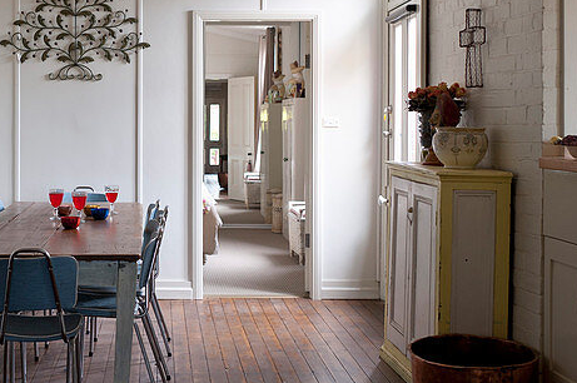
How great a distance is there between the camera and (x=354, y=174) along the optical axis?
7.14m

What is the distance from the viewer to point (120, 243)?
4.32m

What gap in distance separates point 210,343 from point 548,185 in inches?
95.5

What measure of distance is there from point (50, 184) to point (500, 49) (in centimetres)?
369

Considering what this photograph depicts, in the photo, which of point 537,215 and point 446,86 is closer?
point 537,215

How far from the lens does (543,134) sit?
4.18 meters

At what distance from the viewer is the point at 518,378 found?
13.3ft

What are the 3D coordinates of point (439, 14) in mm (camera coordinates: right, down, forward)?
(953, -1138, 5665)

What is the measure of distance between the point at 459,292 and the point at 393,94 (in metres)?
2.72

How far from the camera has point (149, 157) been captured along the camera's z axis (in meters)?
6.85

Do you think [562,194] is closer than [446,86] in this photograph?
Yes

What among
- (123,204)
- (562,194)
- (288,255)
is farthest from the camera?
(288,255)

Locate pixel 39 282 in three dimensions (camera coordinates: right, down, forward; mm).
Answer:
(-1081, 399, 3693)

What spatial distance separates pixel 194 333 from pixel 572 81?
9.64 feet

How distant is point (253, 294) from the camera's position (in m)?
7.18

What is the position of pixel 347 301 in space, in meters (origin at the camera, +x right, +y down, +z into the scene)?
(0.44, 0.86, 7.14)

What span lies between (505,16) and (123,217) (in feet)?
8.34

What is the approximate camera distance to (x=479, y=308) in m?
4.58

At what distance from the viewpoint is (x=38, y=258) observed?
368cm

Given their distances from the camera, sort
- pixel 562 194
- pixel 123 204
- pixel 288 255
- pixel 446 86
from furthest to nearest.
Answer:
pixel 288 255 > pixel 123 204 > pixel 446 86 > pixel 562 194

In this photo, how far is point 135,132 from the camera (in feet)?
22.3

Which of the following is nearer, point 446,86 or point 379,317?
point 446,86

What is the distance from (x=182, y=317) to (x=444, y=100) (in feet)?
8.37
